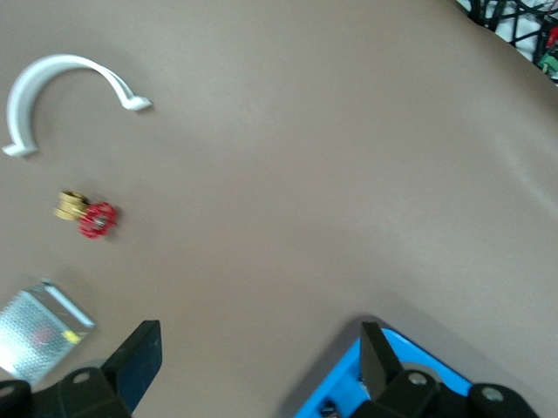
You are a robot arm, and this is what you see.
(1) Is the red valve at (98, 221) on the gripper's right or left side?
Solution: Left, I think.
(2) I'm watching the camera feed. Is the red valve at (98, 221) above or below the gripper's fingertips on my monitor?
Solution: In the frame, the red valve at (98, 221) is above the gripper's fingertips.
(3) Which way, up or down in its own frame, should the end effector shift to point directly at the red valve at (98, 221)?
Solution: The gripper should go up.
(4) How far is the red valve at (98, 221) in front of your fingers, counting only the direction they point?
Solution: 277 mm more.
